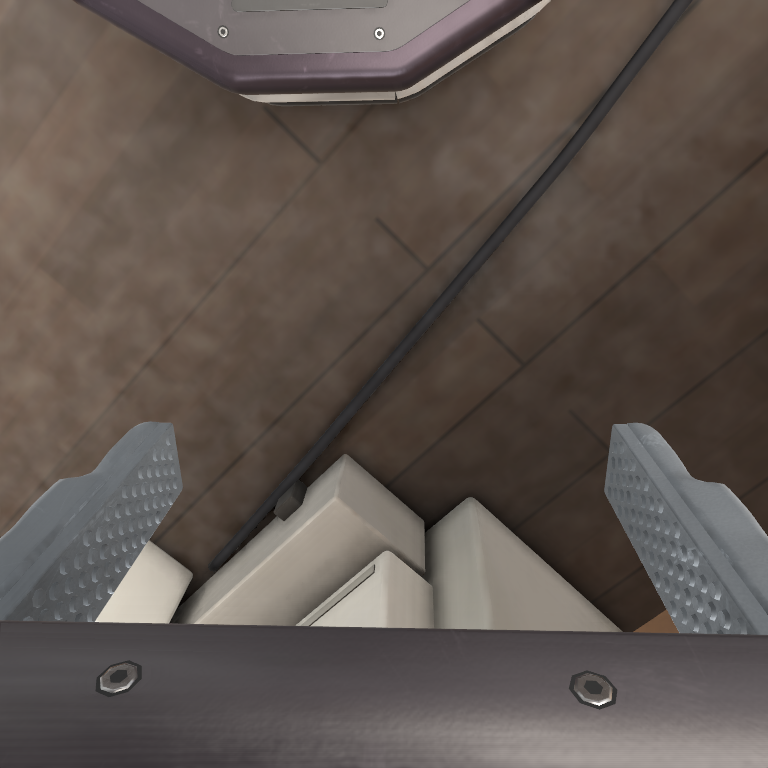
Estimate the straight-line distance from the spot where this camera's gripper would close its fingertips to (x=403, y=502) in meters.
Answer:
0.760

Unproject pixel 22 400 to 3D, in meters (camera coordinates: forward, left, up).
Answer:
(0.877, 0.506, -0.023)

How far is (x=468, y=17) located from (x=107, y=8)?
268 millimetres

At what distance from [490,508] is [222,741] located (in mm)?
872

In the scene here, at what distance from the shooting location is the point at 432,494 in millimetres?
900

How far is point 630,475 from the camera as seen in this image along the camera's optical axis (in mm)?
142

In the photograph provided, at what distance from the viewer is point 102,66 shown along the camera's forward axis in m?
0.717

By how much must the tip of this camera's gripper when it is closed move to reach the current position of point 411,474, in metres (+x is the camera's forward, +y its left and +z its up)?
(0.727, -0.038, -0.110)

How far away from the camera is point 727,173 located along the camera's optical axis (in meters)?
0.726

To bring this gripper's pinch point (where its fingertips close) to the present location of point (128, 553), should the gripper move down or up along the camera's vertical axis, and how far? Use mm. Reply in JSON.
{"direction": "down", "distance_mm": 18}

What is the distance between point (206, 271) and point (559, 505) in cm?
58.1

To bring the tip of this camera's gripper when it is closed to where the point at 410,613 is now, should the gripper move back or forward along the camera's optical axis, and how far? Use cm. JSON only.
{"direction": "forward", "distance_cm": 54.7}

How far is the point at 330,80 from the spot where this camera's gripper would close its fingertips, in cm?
40.6

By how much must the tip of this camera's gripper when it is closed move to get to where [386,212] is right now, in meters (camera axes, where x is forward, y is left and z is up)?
(0.597, -0.002, 0.227)

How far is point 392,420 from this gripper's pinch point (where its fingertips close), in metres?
0.698

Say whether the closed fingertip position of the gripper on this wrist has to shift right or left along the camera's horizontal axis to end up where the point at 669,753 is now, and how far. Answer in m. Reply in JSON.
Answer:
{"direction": "right", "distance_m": 0.025}

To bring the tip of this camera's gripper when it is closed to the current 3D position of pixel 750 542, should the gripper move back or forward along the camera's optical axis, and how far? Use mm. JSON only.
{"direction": "back", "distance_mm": 54}

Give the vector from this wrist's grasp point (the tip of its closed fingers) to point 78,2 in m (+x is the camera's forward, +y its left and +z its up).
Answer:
(0.312, 0.233, 0.308)

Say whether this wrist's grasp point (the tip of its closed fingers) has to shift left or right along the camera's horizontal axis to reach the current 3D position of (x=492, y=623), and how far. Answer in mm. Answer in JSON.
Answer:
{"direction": "right", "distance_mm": 112}

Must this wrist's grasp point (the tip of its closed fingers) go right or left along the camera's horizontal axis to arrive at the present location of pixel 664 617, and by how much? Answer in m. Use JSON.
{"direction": "right", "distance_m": 0.065}
